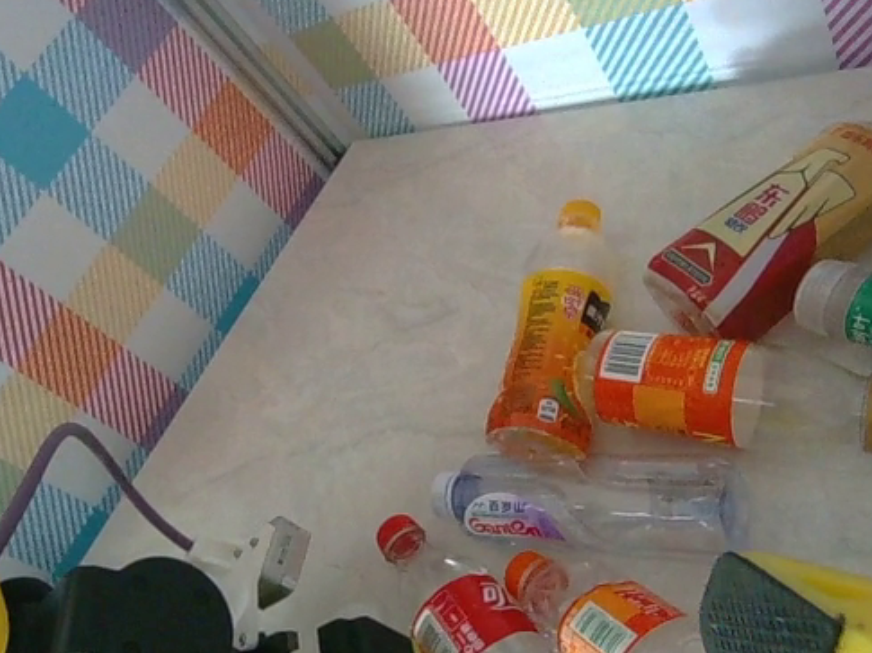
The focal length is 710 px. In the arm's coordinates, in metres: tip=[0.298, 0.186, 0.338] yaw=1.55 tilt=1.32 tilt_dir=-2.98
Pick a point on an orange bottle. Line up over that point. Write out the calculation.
Orange bottle: pixel (549, 346)
Spot straight below the gripper: below the picture
Gap right in the picture ≈ -0.032 m
Gap up in the picture ≈ 0.276 m
Picture right, in the arm's axes = (cos(yaw), sin(yaw)) = (cos(1.55), sin(1.55)) = (0.021, 1.000)
Picture up, in the arm's axes = (-sin(yaw), cos(yaw)) = (-1.000, 0.021)
Move = gap right × picture right + gap up × picture up = -0.032 × (0.021, 1.000) + 0.276 × (-1.000, 0.021) = (-0.277, -0.026) m
Target = tip + move = (0.298, 0.186) + (-0.277, -0.026) = (0.021, 0.160) m
Distance to move = √((-0.277)² + (-0.026)²) = 0.278 m
Lined up already (within 0.02 m)? 0.278 ≥ 0.02, so no
